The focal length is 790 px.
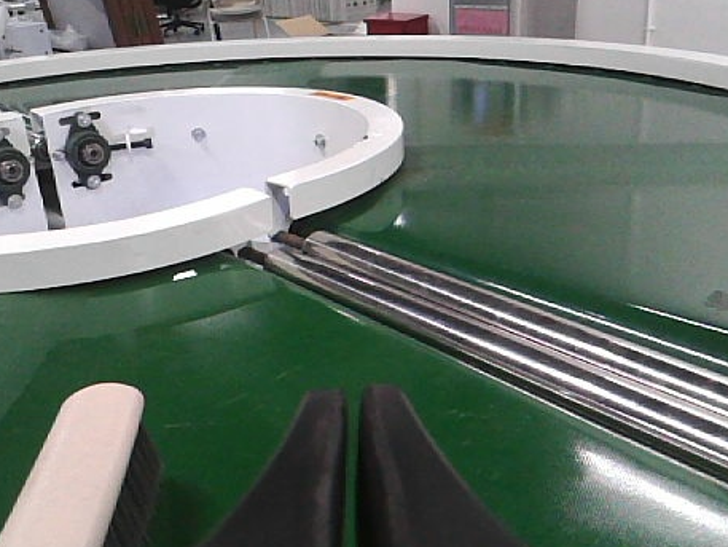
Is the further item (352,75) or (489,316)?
(352,75)

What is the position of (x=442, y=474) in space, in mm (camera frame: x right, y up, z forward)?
(9, -22, 89)

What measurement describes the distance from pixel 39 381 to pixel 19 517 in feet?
0.683

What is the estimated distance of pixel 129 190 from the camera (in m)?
1.132

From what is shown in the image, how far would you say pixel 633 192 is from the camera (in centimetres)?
74.5

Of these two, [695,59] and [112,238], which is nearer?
[112,238]

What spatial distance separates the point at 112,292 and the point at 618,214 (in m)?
0.429

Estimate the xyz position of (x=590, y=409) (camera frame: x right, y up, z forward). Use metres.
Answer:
(0.120, -0.072, 0.425)

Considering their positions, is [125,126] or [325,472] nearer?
[325,472]

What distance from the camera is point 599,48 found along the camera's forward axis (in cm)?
131.6

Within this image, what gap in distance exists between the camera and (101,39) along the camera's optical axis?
2.089 meters

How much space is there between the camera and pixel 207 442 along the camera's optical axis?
414 mm

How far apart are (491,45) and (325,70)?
313 mm

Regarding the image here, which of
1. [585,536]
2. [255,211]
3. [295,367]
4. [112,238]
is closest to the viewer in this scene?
[585,536]

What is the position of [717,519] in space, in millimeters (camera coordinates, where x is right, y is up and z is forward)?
(151, -105, 345)

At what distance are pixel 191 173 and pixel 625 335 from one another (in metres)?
0.791

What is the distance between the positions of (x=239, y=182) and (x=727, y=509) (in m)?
0.890

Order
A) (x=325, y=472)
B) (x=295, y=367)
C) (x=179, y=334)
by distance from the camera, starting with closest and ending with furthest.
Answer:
(x=325, y=472)
(x=295, y=367)
(x=179, y=334)

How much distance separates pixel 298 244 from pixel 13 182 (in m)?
0.524

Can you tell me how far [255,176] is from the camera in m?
1.128

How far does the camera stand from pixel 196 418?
434mm

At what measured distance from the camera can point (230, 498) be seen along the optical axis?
0.373 metres

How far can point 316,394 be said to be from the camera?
0.112 metres
